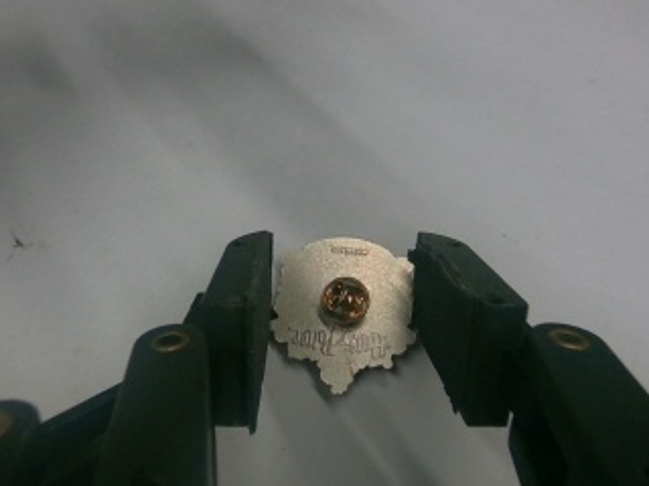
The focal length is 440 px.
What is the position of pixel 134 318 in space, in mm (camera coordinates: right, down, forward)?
(-47, 19, 106)

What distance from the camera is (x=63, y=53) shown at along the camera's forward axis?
0.158 metres

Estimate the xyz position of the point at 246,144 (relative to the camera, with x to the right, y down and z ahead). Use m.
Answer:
(-0.025, -0.031, 0.138)

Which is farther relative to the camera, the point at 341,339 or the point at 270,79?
the point at 270,79

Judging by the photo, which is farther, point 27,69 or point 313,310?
point 27,69

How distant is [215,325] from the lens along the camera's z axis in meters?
0.067

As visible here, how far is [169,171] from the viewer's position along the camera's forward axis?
13.1cm

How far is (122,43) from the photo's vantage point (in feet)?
0.531

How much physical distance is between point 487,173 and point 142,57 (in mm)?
127

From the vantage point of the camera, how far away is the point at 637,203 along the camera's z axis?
0.427 feet

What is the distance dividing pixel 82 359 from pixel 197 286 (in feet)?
0.103

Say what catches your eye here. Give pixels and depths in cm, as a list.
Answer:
- silver pin [343, 312]: 9.1 cm

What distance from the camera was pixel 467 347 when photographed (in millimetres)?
71

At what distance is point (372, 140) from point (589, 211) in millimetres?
66

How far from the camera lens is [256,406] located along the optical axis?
0.075 m

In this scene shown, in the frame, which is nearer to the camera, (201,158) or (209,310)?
(209,310)

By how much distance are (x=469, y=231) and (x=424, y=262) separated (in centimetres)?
4.0

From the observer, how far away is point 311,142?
0.139 m
